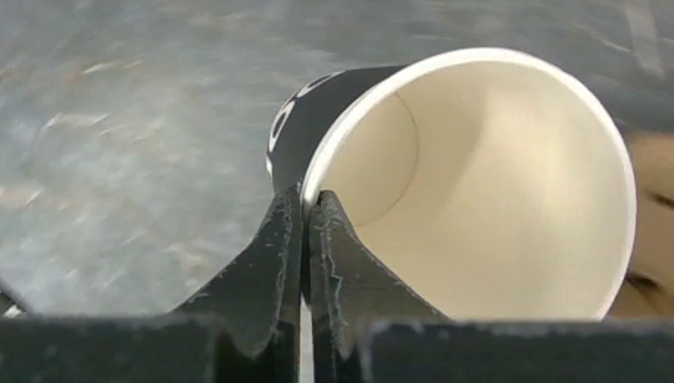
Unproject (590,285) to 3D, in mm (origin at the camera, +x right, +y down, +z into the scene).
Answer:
(65, 24, 167)

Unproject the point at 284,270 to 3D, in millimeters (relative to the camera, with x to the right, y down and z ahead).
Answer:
(-8, 12, 96)

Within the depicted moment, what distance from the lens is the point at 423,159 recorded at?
0.718 ft

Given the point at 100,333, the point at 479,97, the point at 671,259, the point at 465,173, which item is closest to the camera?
the point at 100,333

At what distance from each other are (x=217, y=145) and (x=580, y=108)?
28.1 centimetres

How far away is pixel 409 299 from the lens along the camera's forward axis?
86mm

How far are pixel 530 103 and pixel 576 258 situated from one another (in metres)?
0.04

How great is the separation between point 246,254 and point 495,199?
4.40 inches

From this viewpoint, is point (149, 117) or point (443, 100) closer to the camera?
point (443, 100)

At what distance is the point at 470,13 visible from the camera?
383 mm

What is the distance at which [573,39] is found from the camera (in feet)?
1.25

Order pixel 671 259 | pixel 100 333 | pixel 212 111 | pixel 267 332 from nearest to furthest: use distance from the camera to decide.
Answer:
1. pixel 100 333
2. pixel 267 332
3. pixel 671 259
4. pixel 212 111

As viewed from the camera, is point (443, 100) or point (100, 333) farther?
point (443, 100)

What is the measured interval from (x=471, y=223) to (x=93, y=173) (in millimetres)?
288

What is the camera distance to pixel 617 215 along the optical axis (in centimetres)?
16.3

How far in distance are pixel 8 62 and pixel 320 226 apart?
1.203 ft

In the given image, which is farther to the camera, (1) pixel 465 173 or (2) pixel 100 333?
(1) pixel 465 173

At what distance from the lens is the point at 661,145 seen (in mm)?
307

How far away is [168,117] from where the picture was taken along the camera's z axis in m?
0.40

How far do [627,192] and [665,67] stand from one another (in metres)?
0.26

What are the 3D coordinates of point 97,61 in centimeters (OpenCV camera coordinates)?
(-15.5, -8.4, 40.0)

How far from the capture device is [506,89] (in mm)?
166

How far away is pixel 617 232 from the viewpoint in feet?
0.54
